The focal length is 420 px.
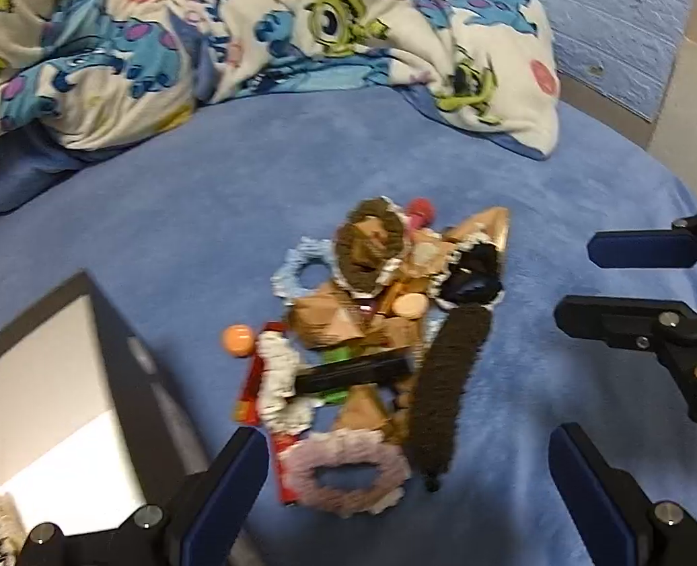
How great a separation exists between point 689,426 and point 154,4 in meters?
0.872

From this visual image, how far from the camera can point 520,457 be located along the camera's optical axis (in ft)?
0.764

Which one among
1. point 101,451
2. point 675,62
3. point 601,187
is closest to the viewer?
point 101,451

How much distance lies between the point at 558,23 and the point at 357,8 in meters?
0.372

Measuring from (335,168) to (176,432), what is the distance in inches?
12.96

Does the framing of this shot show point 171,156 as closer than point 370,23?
Yes

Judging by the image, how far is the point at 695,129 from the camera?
445mm

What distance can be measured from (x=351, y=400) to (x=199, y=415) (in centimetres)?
12.4

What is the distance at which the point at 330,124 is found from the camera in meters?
0.524

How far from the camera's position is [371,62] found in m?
0.600

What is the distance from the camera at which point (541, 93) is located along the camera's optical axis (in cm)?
44.5

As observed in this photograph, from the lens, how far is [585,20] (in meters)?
0.539

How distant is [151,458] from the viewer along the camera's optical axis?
0.519 ft

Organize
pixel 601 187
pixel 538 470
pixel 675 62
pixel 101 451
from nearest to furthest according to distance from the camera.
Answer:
pixel 538 470, pixel 101 451, pixel 601 187, pixel 675 62

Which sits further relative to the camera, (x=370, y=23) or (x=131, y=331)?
(x=370, y=23)

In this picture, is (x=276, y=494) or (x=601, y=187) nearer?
(x=276, y=494)

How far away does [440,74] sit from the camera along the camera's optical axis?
50.2cm

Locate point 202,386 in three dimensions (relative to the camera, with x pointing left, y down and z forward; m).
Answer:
(0.113, 0.075, 0.294)

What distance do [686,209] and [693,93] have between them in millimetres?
260

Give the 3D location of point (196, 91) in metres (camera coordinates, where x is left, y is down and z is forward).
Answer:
(0.261, -0.319, 0.604)

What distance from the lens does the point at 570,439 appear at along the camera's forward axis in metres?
0.088

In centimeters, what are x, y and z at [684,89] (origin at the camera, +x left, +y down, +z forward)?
(-50.4, -32.4, 43.4)

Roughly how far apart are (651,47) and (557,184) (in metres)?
0.381
